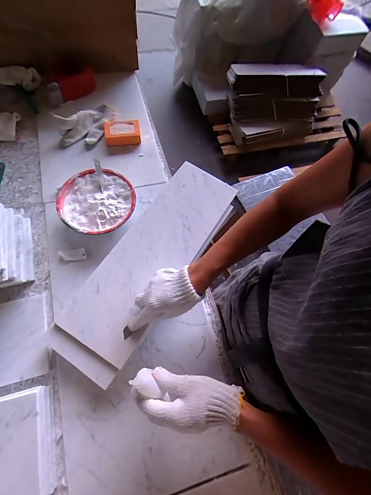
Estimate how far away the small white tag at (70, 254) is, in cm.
53.2
